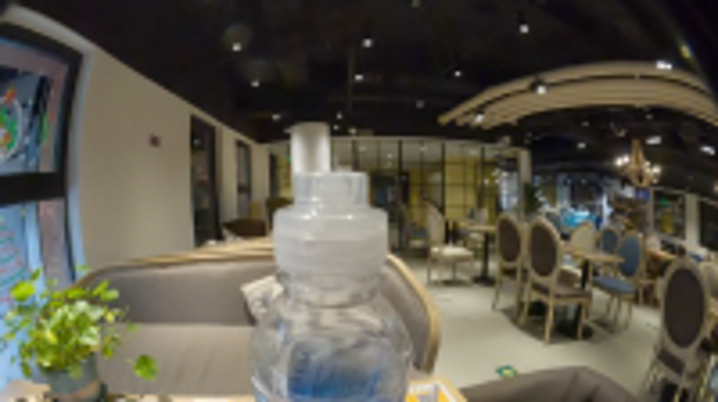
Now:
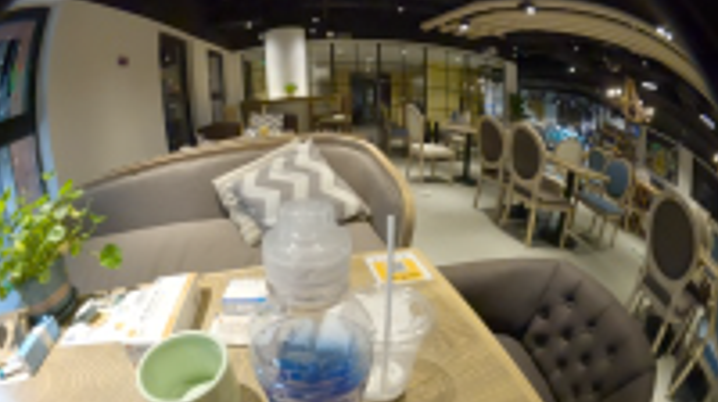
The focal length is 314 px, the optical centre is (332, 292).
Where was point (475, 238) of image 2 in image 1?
[495, 341]
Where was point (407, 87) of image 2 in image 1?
[426, 187]
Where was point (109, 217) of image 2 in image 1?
[136, 306]
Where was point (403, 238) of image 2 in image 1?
[429, 357]
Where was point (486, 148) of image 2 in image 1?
[504, 248]
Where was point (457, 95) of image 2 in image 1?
[474, 190]
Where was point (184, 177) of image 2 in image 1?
[213, 279]
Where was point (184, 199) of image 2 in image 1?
[212, 301]
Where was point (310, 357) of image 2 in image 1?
moved
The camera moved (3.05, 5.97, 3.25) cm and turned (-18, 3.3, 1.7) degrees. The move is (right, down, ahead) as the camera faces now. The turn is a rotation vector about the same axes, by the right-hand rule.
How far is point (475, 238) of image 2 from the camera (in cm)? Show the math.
In image 1: (495, 341)
Lens distortion: too large to triangulate
Depth by eye ≈ 232.7 cm
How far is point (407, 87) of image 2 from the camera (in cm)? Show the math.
In image 1: (426, 187)
Lens distortion: too large to triangulate
Depth by eye ≈ 516.6 cm
